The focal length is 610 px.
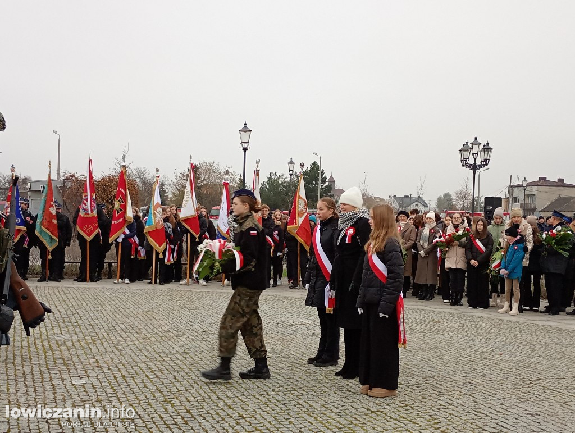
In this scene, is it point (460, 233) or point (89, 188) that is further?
point (89, 188)

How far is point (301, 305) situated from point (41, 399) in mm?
7947

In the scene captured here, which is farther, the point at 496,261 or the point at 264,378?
the point at 496,261

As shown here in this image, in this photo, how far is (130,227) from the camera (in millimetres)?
17328

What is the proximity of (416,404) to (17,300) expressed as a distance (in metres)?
4.53

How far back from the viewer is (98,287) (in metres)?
15.8

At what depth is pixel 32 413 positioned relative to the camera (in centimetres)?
545

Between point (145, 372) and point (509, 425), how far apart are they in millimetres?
3985

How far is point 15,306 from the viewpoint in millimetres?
6949

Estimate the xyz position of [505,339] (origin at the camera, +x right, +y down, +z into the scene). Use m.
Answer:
(3.51, 1.98, 9.84)

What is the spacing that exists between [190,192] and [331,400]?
40.1 feet

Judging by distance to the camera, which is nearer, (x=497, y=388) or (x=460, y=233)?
(x=497, y=388)

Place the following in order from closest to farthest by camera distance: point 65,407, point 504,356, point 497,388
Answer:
point 65,407, point 497,388, point 504,356

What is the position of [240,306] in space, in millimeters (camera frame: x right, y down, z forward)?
(-523, 997, 6738)

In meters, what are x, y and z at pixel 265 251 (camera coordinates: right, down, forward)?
(-0.25, 0.39, 6.93)

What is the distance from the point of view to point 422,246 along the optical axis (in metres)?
15.0

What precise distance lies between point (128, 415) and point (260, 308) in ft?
23.8

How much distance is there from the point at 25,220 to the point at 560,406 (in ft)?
46.9

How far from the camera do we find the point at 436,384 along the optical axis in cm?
685

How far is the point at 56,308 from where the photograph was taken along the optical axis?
38.6ft

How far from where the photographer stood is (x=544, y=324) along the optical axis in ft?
38.5

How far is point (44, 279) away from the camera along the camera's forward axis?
656 inches

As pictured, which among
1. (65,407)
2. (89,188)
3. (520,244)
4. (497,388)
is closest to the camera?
(65,407)
